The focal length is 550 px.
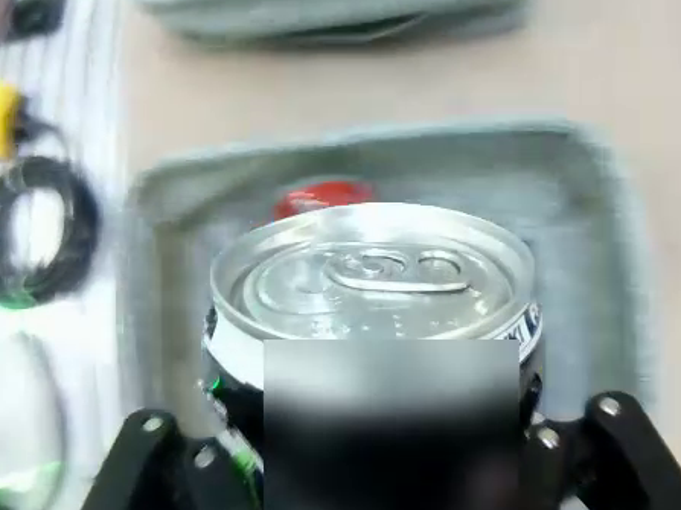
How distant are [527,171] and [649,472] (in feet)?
0.653

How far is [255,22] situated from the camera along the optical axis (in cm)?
26.4

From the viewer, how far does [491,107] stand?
30.0 cm

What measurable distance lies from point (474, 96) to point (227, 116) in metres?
0.147

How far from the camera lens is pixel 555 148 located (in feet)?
0.732

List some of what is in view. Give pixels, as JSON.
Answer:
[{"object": "dark can", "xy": [377, 293]}]

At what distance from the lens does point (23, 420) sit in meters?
0.418

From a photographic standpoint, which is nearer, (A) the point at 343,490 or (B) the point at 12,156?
(A) the point at 343,490

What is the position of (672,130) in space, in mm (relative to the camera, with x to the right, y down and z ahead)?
(199, -74, 283)

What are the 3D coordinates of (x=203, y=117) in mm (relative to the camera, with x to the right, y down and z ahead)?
(-84, -83, 322)

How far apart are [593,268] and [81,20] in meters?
0.536

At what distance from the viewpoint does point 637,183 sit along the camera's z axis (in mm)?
284

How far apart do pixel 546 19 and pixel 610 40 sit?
4.3 cm

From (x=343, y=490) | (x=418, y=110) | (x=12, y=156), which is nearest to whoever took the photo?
(x=343, y=490)

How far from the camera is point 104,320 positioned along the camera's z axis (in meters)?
0.471

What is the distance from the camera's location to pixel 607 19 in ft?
0.966

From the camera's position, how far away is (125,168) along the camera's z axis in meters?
0.329
